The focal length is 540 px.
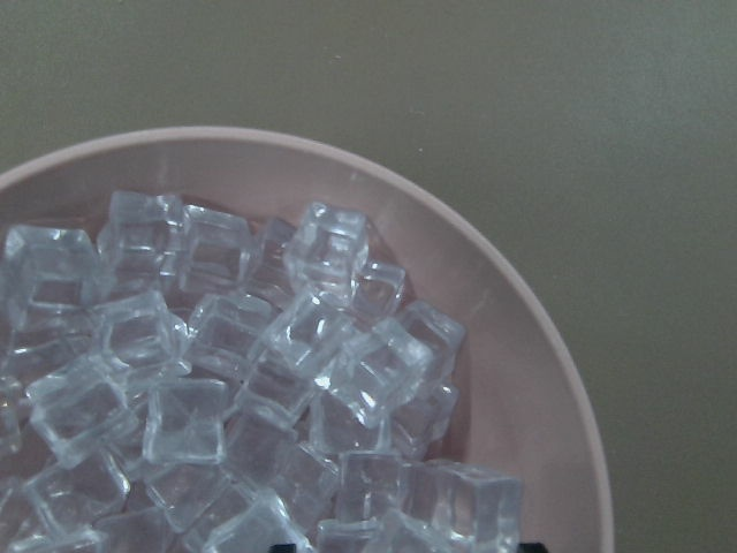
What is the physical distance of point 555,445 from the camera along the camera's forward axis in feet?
0.61

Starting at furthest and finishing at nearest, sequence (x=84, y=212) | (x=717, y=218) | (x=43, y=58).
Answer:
(x=717, y=218) > (x=43, y=58) > (x=84, y=212)

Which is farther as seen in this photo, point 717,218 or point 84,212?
point 717,218

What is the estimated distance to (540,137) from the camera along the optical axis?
0.869ft

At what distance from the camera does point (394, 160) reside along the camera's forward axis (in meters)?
0.25

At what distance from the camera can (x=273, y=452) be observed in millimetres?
176

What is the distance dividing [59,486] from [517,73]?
25.9 cm

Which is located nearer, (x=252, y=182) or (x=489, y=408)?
(x=252, y=182)

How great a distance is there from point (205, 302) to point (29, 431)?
0.208ft

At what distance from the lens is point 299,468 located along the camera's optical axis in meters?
0.18

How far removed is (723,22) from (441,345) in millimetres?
257

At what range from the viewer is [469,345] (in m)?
0.19

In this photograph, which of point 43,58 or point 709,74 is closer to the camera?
point 43,58

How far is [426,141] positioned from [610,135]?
0.10 meters

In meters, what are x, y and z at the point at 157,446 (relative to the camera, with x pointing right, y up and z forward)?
(-0.064, -0.051, 0.163)

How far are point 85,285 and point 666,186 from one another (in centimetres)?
26.2

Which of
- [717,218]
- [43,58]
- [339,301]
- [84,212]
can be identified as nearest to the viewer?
[84,212]

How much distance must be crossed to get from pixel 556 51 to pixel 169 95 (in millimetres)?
192

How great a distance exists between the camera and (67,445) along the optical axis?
158 mm

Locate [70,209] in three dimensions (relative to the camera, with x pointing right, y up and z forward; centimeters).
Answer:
(-8.3, 2.0, 15.0)

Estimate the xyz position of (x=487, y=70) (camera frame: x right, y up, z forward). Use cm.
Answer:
(5.9, 10.4, 26.7)

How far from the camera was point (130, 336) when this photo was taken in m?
0.16

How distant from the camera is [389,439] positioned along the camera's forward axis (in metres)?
0.17
